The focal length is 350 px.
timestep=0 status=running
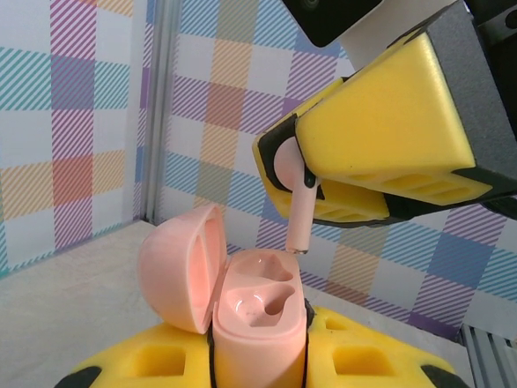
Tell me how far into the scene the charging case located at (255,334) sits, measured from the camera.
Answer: 64 mm
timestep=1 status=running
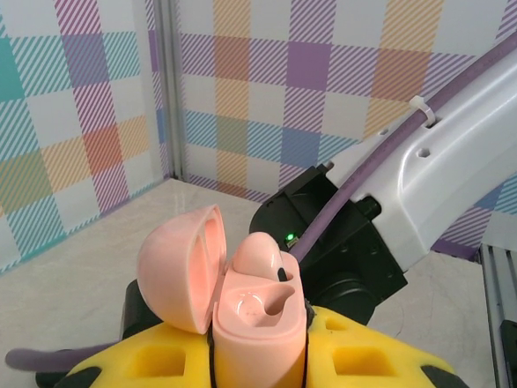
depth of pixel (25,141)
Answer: 575 mm
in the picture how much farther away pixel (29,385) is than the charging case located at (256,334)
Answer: 330 mm
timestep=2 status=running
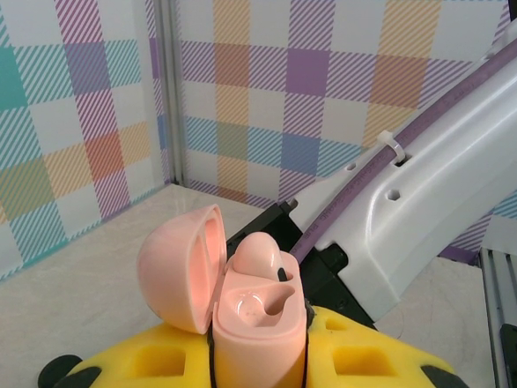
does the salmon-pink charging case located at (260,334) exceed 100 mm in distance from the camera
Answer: no
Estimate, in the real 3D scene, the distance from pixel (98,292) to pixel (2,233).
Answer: 198 mm
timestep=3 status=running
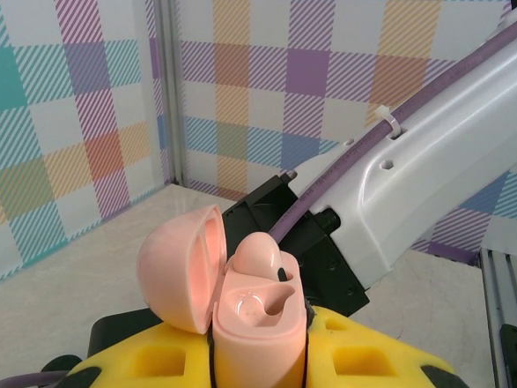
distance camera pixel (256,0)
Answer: 696 mm
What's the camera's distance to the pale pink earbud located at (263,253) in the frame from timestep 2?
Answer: 89 mm
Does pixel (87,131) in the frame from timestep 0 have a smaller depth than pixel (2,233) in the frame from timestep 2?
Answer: no
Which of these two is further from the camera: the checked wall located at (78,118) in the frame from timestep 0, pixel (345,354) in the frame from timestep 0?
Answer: the checked wall located at (78,118) in the frame from timestep 0
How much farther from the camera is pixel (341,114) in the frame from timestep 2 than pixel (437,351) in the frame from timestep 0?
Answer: 150 mm
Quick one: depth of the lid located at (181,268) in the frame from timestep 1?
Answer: 64 mm
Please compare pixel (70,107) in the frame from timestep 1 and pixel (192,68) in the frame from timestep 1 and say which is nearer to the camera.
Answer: pixel (70,107) in the frame from timestep 1
